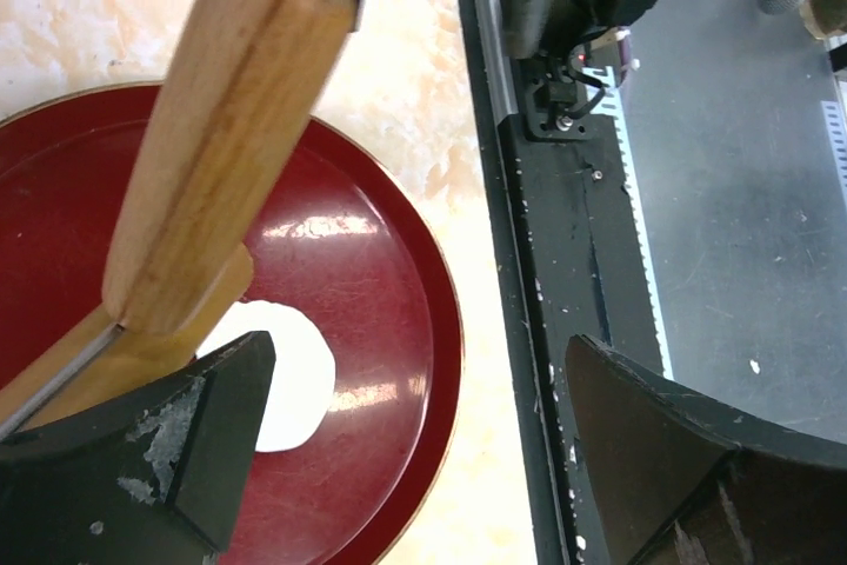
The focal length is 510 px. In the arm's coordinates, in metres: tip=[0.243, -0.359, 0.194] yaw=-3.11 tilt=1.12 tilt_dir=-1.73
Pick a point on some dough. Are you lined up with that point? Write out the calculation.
Dough: pixel (291, 377)
Going straight down, the gripper lands at: (311, 370)
Gap right in the picture ≈ -0.012 m
Gap up in the picture ≈ -0.005 m
Picture right, in the arm's axes = (cos(yaw), sin(yaw)) = (cos(-3.11), sin(-3.11)) = (-1.000, -0.032)
Picture up, in the arm's axes = (-sin(yaw), cos(yaw)) = (0.032, -1.000)
Move = gap right × picture right + gap up × picture up = -0.012 × (-1.000, -0.032) + (-0.005) × (0.032, -1.000) = (0.012, 0.005) m
Goal = tip + move = (0.243, -0.359) + (0.012, 0.005) = (0.255, -0.354) m
Length of the move = √(0.012² + 0.005²) = 0.013 m
Lined up (within 0.02 m)? 0.013 < 0.02, so yes
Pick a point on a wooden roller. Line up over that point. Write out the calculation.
Wooden roller: pixel (214, 165)
Going straight down, the gripper lands at: (311, 370)
Gap right in the picture ≈ -0.057 m
Gap up in the picture ≈ 0.028 m
Picture right, in the arm's axes = (cos(yaw), sin(yaw)) = (cos(-3.11), sin(-3.11)) = (-1.000, -0.032)
Picture up, in the arm's axes = (-sin(yaw), cos(yaw)) = (0.032, -1.000)
Move = gap right × picture right + gap up × picture up = -0.057 × (-1.000, -0.032) + 0.028 × (0.032, -1.000) = (0.058, -0.026) m
Goal = tip + move = (0.243, -0.359) + (0.058, -0.026) = (0.301, -0.385) m
Length of the move = √(0.058² + (-0.026)²) = 0.064 m
Lined up already (within 0.02 m)? 0.064 ≥ 0.02, so no
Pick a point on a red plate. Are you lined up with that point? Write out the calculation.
Red plate: pixel (385, 294)
Going straight down, the gripper lands at: (311, 370)
Gap right in the picture ≈ 0.048 m
Gap up in the picture ≈ 0.051 m
Picture right, in the arm's axes = (cos(yaw), sin(yaw)) = (cos(-3.11), sin(-3.11)) = (-1.000, -0.032)
Picture up, in the arm's axes = (-sin(yaw), cos(yaw)) = (0.032, -1.000)
Move = gap right × picture right + gap up × picture up = 0.048 × (-1.000, -0.032) + 0.051 × (0.032, -1.000) = (-0.046, -0.053) m
Goal = tip + move = (0.243, -0.359) + (-0.046, -0.053) = (0.197, -0.412) m
Length of the move = √((-0.046)² + (-0.053)²) = 0.070 m
Lined up (within 0.02 m)? 0.070 ≥ 0.02, so no
